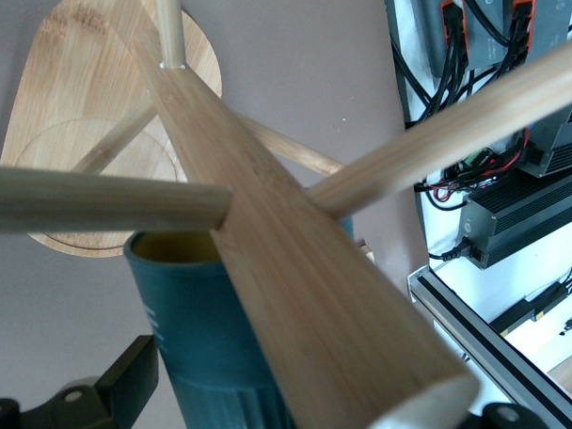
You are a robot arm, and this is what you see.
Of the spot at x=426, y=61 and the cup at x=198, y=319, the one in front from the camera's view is the cup at x=198, y=319.
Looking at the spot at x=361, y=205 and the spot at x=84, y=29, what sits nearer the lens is the spot at x=361, y=205.
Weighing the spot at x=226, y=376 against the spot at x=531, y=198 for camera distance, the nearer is the spot at x=226, y=376.
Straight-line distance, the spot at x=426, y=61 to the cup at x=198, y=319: 15 inches.
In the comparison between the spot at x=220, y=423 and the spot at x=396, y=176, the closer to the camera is the spot at x=396, y=176.
